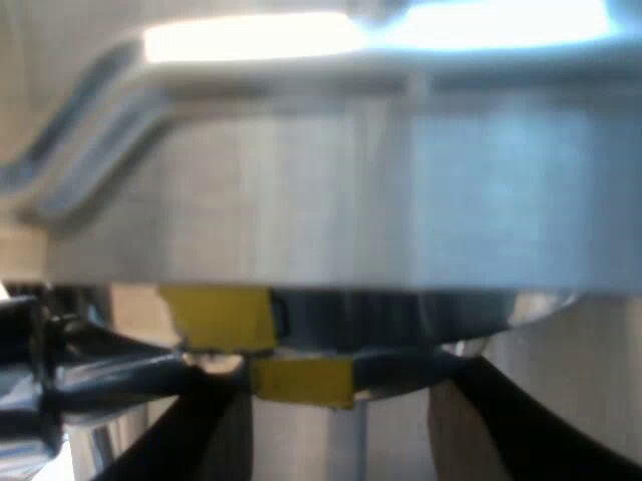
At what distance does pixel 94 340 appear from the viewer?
0.091m

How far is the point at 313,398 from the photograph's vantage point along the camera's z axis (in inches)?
3.21

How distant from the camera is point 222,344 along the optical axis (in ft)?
0.256

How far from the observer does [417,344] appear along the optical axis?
0.265 ft
